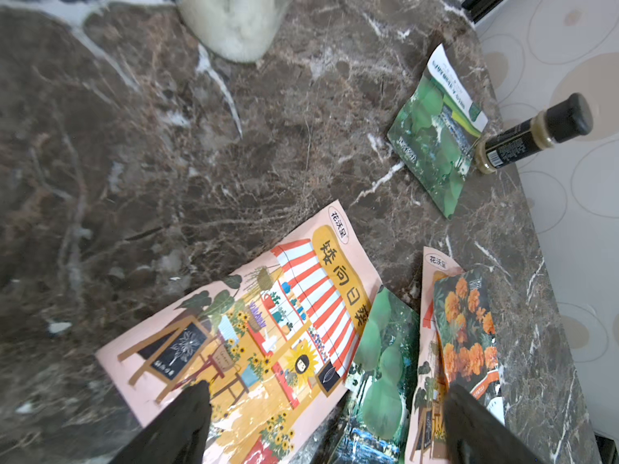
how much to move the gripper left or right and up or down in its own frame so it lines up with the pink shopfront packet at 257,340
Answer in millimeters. Shift 39 millimeters to the left and 35 millimeters down.
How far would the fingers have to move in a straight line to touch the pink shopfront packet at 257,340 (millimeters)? Roughly 81 millimeters.
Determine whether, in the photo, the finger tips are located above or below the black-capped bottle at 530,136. The finger tips appear below the black-capped bottle at 530,136 in the photo.
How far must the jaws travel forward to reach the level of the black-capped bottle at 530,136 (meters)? That'd be 0.257 meters.
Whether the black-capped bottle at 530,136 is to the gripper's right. yes
